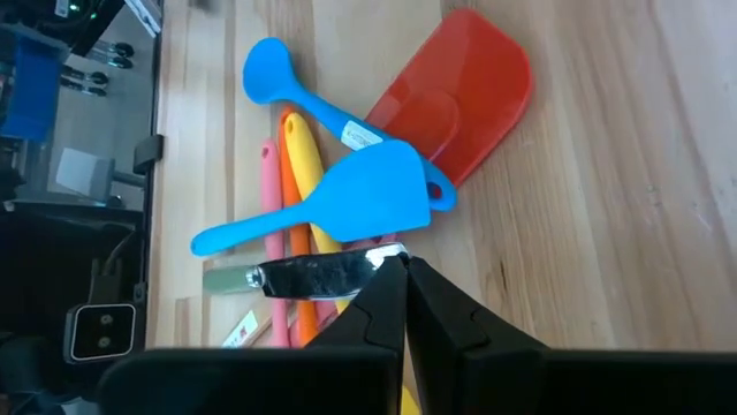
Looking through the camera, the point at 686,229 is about 4.5 inches away.
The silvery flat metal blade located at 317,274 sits 5.8 inches from the camera.
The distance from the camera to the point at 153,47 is 16.5 inches.
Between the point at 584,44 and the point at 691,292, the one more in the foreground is the point at 691,292.
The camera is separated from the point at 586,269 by 5.1 inches.
